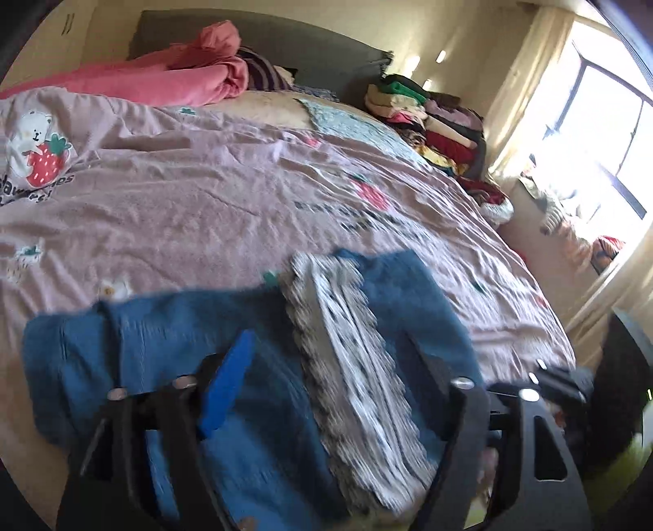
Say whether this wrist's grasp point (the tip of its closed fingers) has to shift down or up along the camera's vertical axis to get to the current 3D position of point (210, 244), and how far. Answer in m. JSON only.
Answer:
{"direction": "up", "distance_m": 0.059}

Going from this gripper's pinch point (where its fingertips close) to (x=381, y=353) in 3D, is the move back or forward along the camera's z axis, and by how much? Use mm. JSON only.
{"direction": "forward", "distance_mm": 46}

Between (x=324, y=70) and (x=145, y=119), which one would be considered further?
(x=324, y=70)

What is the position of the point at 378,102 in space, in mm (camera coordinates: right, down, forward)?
(403, -1251, 1548)

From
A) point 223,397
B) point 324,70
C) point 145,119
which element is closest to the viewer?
point 223,397

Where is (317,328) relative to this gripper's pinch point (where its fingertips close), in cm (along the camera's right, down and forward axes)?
(-0.4, 0.4, 3.4)

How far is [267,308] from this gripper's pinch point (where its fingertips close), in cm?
5.9

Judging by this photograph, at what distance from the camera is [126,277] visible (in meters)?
0.16

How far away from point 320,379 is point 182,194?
0.25 meters

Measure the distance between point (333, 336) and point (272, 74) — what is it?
1558 millimetres

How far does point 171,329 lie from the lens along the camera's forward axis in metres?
0.13

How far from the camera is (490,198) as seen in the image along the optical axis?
139.4cm

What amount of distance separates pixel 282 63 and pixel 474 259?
6.195 feet

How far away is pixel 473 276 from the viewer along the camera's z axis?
0.35m

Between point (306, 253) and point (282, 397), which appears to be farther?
point (306, 253)

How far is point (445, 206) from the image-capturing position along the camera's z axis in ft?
1.78

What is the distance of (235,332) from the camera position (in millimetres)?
153

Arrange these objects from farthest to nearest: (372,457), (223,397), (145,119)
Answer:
1. (145,119)
2. (372,457)
3. (223,397)

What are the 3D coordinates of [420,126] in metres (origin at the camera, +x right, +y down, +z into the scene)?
(0.679, -1.011, 1.468)

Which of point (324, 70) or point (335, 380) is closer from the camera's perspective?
point (335, 380)

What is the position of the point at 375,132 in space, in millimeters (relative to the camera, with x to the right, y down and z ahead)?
(241, -640, 1037)

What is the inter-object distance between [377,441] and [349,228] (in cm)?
24.6

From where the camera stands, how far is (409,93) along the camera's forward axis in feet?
4.63

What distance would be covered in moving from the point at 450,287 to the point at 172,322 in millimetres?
315

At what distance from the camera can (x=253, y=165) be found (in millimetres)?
343

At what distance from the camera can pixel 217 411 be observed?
7.3 centimetres

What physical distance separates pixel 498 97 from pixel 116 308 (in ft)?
7.99
